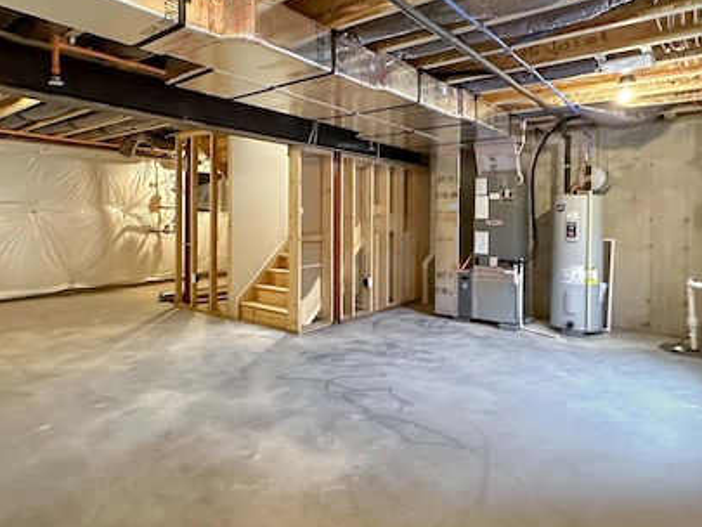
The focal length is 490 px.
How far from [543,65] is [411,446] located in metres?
2.78

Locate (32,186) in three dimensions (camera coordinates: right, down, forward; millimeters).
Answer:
(-4503, -1089, 6393)

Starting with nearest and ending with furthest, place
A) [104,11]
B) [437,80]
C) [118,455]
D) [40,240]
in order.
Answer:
1. [104,11]
2. [118,455]
3. [437,80]
4. [40,240]

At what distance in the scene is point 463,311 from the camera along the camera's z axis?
5716mm

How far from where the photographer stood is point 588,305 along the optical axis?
5180 mm

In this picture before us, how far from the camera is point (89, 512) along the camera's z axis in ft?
6.05

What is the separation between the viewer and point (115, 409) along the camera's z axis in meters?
2.83

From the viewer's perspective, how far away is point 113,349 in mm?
4125

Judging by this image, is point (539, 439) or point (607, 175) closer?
point (539, 439)

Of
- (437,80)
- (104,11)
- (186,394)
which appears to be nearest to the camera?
(104,11)

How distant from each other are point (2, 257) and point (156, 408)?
4.88 metres

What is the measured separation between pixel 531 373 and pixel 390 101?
2.29 meters

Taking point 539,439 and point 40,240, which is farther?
point 40,240

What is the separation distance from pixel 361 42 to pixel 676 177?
4.07 metres

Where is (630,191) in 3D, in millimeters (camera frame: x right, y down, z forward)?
(2976, -785, 5562)

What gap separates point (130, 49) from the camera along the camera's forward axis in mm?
2727

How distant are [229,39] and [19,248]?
5779mm

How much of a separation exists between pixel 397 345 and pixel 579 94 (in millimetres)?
2848

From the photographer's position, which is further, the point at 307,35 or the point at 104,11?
the point at 307,35

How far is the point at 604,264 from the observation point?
18.7ft

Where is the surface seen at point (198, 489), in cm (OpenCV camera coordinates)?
(-66, 97, 205)

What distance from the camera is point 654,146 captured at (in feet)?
17.9

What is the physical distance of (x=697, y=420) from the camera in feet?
10.0
